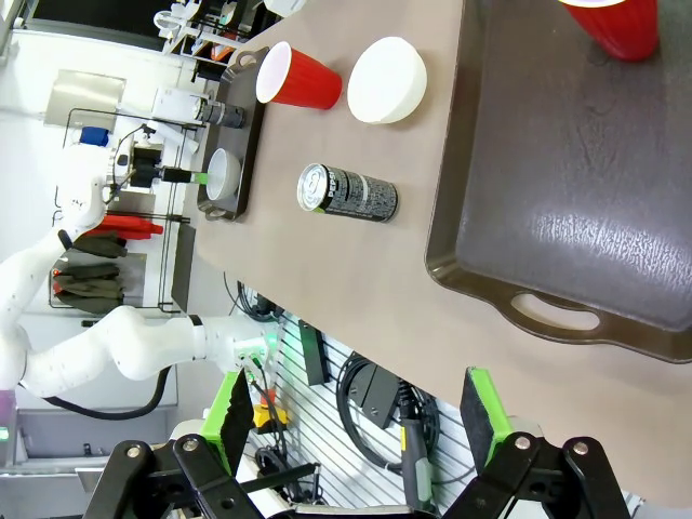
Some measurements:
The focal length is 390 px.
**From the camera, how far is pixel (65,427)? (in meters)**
It's about 3.248m away.

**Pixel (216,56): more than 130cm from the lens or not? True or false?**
True

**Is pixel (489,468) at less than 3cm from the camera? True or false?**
False

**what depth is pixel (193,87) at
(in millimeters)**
It's about 3346mm away.

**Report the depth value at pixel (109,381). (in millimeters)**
Pixel (109,381) sits about 3501mm away.

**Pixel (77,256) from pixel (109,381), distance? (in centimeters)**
Roughly 134.6cm.

